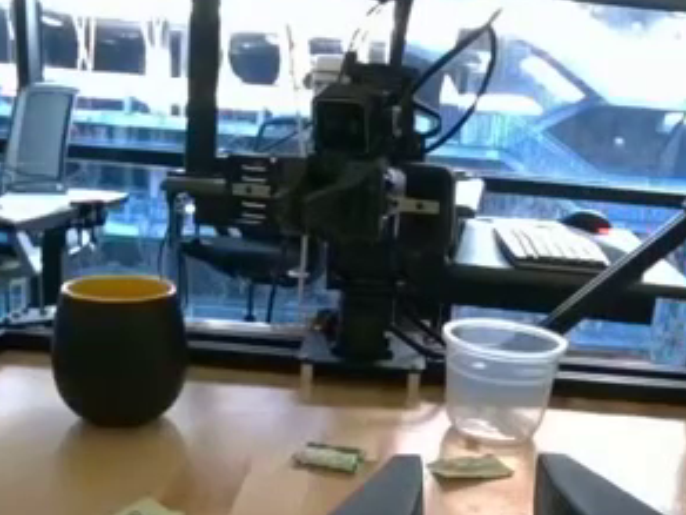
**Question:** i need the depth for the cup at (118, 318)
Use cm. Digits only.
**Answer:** 57.0

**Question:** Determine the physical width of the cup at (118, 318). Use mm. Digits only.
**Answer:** 100

